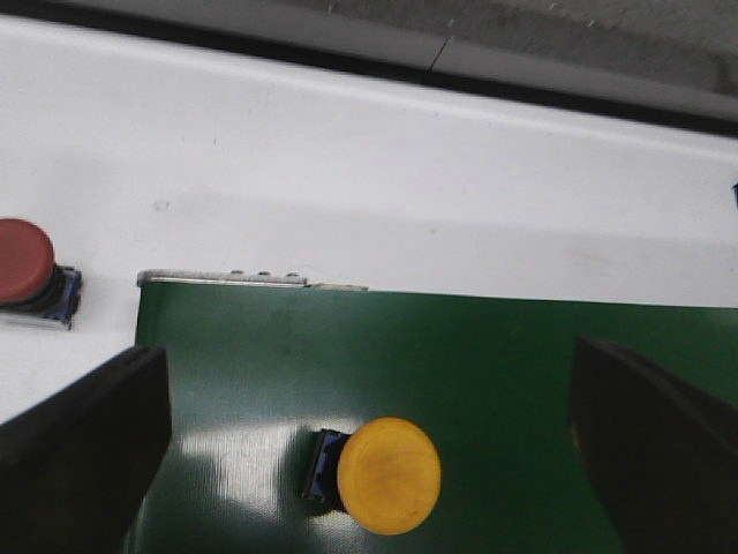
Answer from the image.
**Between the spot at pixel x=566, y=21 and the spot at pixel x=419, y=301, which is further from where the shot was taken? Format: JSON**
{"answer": "spot at pixel x=566, y=21"}

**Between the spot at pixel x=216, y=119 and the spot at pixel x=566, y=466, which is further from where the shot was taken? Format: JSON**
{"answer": "spot at pixel x=216, y=119"}

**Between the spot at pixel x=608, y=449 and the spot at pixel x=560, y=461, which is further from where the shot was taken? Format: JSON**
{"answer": "spot at pixel x=560, y=461"}

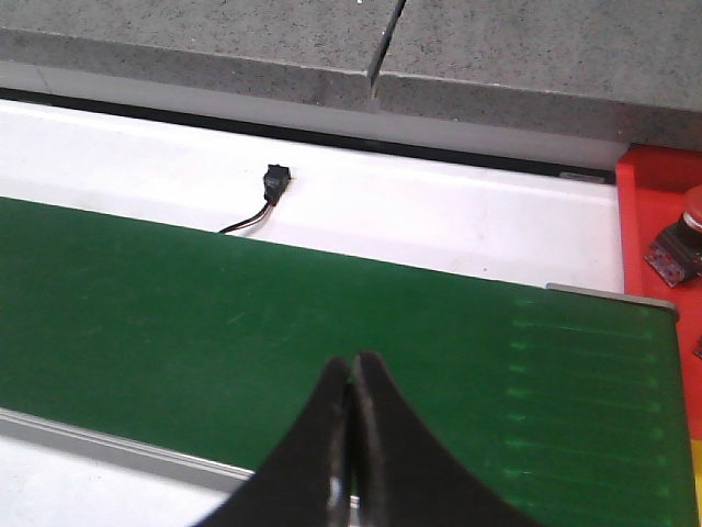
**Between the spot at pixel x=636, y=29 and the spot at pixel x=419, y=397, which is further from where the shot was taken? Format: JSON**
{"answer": "spot at pixel x=636, y=29"}

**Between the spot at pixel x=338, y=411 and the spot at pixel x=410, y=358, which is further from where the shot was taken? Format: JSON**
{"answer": "spot at pixel x=410, y=358"}

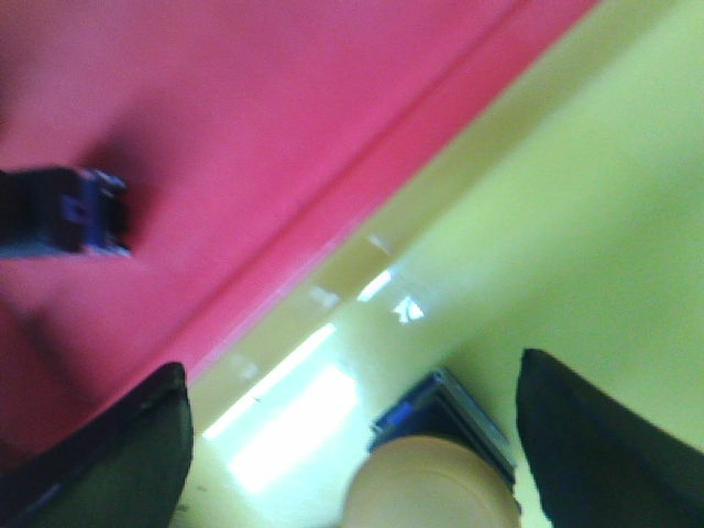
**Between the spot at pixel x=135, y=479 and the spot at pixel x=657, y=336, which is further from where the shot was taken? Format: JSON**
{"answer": "spot at pixel x=657, y=336"}

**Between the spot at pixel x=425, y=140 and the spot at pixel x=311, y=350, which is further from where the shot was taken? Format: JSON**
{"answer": "spot at pixel x=311, y=350"}

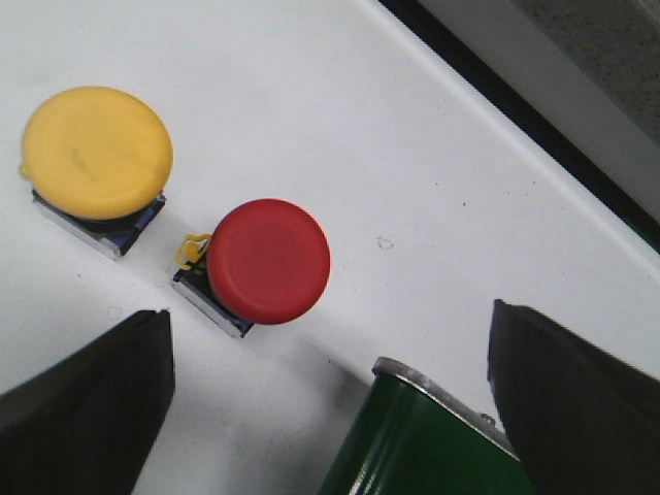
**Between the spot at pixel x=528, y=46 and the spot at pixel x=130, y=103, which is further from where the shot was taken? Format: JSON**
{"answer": "spot at pixel x=528, y=46"}

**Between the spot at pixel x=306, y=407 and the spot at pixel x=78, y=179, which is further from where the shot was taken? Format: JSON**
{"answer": "spot at pixel x=306, y=407"}

